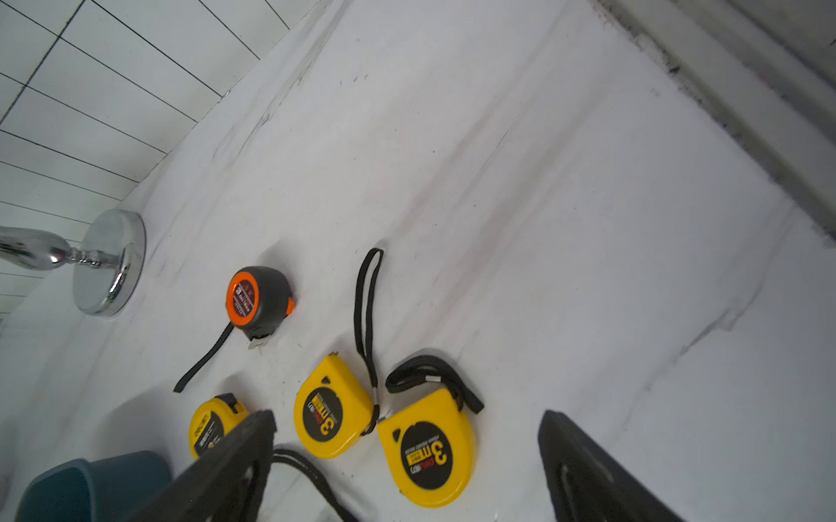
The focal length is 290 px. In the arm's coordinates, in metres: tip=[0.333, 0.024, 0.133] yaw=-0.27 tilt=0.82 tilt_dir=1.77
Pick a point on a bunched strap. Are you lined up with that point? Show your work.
Bunched strap: pixel (443, 368)
Spot straight below the gripper: (482, 383)
Error right in the picture ≈ -0.025 m
Error up in the picture ≈ 0.008 m
Picture right, in the arm's axes = (cos(yaw), sin(yaw)) = (cos(-0.27), sin(-0.27)) = (0.964, -0.267)
Picture up, in the arm's axes = (-sin(yaw), cos(yaw)) = (0.267, 0.964)
Move = error right × picture right + error up × picture up = -0.025 × (0.964, -0.267) + 0.008 × (0.267, 0.964) = (-0.022, 0.014) m
Goal = tip + move = (0.333, 0.024) + (-0.022, 0.014) = (0.311, 0.038) m
Distance to move = √((-0.022)² + 0.014²) = 0.026 m
Lined up (within 0.02 m)? 0.026 ≥ 0.02, so no
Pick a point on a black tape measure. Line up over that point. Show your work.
Black tape measure: pixel (254, 296)
Spot straight below the gripper: (482, 383)
Error right in the picture ≈ -0.183 m
Error up in the picture ≈ 0.058 m
Picture right, in the arm's axes = (cos(yaw), sin(yaw)) = (cos(-0.27), sin(-0.27)) = (0.964, -0.267)
Picture up, in the arm's axes = (-sin(yaw), cos(yaw)) = (0.267, 0.964)
Move = error right × picture right + error up × picture up = -0.183 × (0.964, -0.267) + 0.058 × (0.267, 0.964) = (-0.161, 0.105) m
Goal = tip + move = (0.333, 0.024) + (-0.161, 0.105) = (0.172, 0.129) m
Distance to move = √((-0.161)² + 0.105²) = 0.192 m
Lined up already (within 0.02 m)? 0.192 ≥ 0.02, so no
